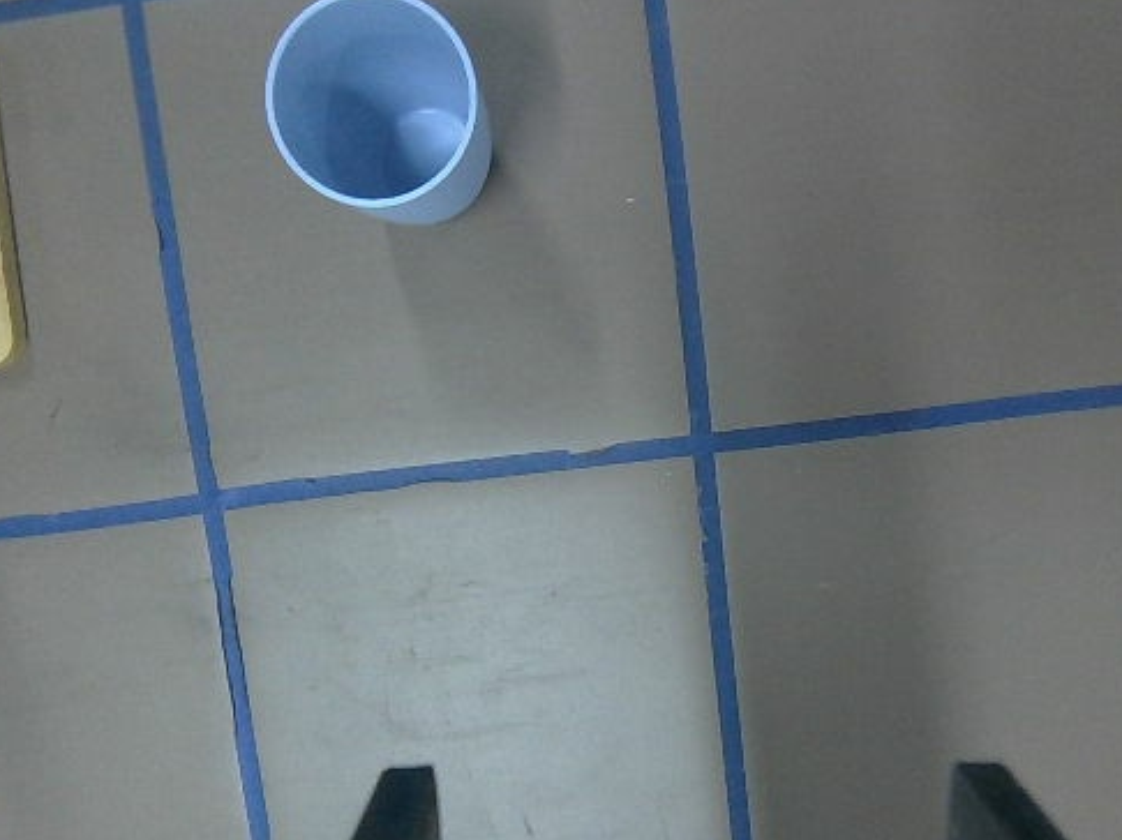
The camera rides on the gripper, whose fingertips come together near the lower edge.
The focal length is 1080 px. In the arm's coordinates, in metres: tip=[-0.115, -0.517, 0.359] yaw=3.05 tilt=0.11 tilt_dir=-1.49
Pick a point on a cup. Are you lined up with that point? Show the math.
Cup: at (375, 109)
Going straight down, the gripper lands at: (673, 547)
Offset right in the picture ≈ -0.130 m
Offset up in the picture ≈ 0.199 m
Picture right, in the arm's axes = (cos(yaw), sin(yaw)) = (cos(3.05), sin(3.05)) = (-0.996, 0.091)
Picture up, in the arm's axes = (-sin(yaw), cos(yaw)) = (-0.091, -0.996)
Move = offset right × picture right + offset up × picture up = -0.130 × (-0.996, 0.091) + 0.199 × (-0.091, -0.996) = (0.111, -0.210) m
Goal = tip + move = (-0.115, -0.517) + (0.111, -0.210) = (-0.004, -0.727) m
Distance to move = √(0.111² + (-0.210)²) = 0.238 m
Lined up (within 0.02 m)? 0.238 ≥ 0.02, so no
